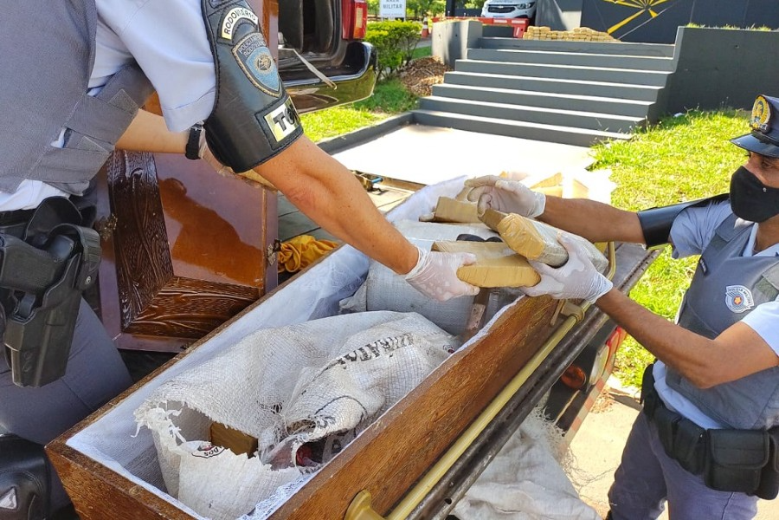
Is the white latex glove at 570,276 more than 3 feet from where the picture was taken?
Yes
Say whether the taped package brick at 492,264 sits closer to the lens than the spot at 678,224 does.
Yes
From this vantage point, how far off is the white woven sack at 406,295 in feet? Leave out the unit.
6.3
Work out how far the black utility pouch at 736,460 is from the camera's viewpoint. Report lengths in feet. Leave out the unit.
5.7
